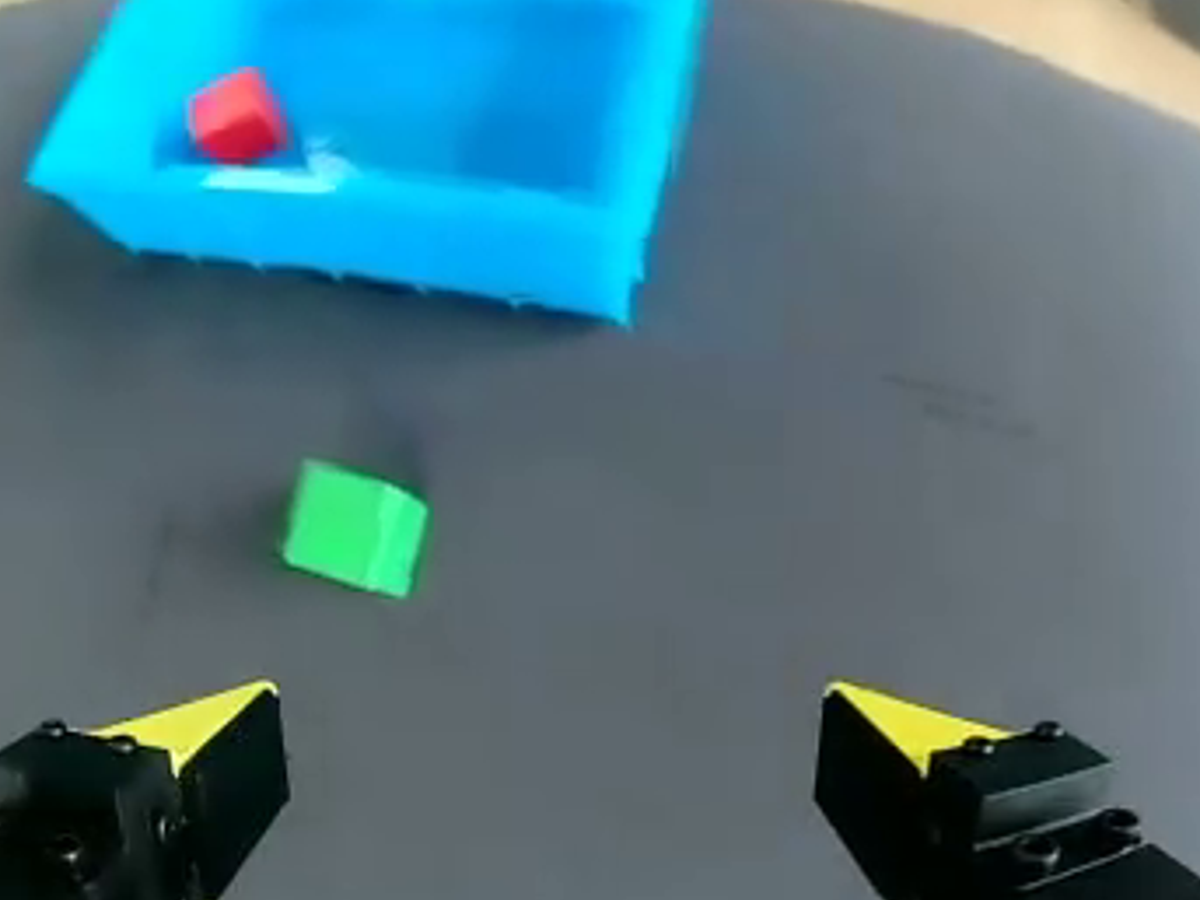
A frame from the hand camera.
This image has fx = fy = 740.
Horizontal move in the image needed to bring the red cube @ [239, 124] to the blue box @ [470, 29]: right.
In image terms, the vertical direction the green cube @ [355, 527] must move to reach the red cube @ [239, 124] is up.
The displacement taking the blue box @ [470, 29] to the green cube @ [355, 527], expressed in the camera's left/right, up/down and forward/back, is 0.7 in left, 8.1 in down and 3.2 in back.
